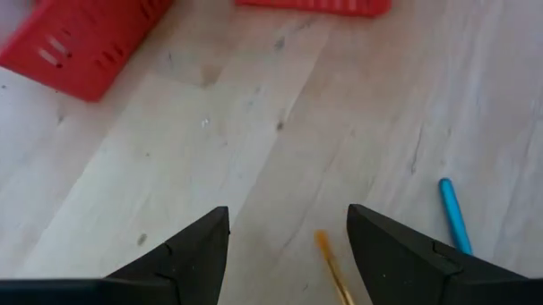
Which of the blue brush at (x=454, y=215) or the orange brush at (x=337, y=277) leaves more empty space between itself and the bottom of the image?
The blue brush.
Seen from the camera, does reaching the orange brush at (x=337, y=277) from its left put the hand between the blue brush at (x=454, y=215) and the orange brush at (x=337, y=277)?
No.
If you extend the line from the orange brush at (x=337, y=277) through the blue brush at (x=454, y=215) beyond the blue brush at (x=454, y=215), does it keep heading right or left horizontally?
Right.
